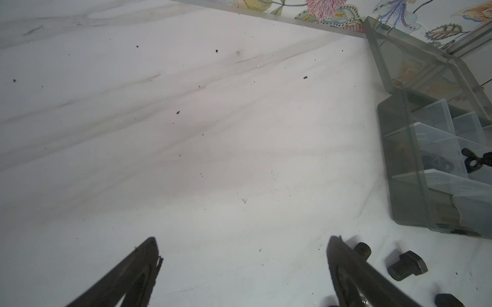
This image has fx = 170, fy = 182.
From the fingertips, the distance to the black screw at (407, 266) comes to 0.253 m.
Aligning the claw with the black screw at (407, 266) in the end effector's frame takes 0.205 m right and 0.131 m down.
